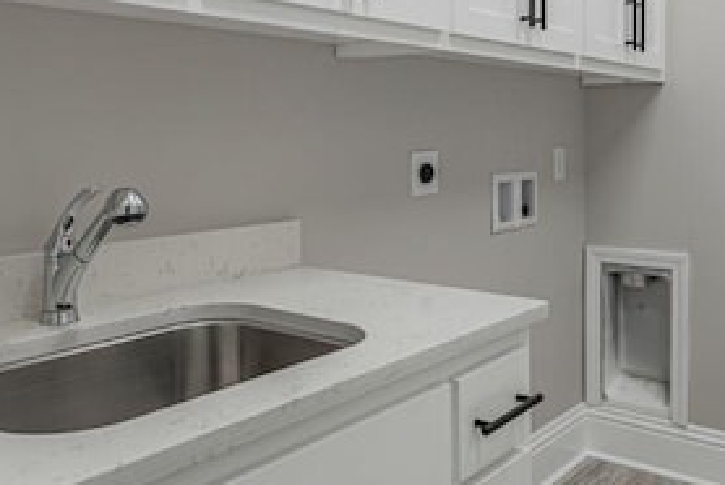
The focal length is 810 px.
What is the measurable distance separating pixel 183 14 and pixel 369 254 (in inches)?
37.3

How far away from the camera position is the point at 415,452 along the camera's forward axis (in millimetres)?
1186

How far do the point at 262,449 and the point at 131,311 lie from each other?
19.5 inches

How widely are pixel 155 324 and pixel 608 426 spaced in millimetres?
2057

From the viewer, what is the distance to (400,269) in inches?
81.8

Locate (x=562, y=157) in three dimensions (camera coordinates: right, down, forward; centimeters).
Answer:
(69, -30, 275)

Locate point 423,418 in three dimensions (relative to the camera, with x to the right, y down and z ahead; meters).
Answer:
(0.09, 0.24, 1.20)

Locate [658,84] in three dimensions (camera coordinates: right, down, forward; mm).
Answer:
(1030, -548, 2700)

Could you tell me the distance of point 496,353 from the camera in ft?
4.47

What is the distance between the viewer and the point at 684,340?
9.07 ft

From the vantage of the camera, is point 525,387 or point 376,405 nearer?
point 376,405

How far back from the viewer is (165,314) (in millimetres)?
1365

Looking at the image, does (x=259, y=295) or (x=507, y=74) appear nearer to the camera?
(x=259, y=295)

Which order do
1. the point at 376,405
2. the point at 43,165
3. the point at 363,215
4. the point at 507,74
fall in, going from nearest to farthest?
the point at 376,405
the point at 43,165
the point at 363,215
the point at 507,74

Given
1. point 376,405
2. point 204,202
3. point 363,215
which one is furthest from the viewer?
point 363,215

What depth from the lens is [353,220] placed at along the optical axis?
1926 millimetres

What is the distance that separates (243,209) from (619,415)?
1.84 metres

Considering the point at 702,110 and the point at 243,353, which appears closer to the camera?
the point at 243,353

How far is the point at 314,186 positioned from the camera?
1.81m

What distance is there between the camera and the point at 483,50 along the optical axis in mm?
1739

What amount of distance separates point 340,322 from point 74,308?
1.33 feet

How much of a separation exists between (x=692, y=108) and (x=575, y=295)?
2.55ft

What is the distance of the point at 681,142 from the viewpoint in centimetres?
268
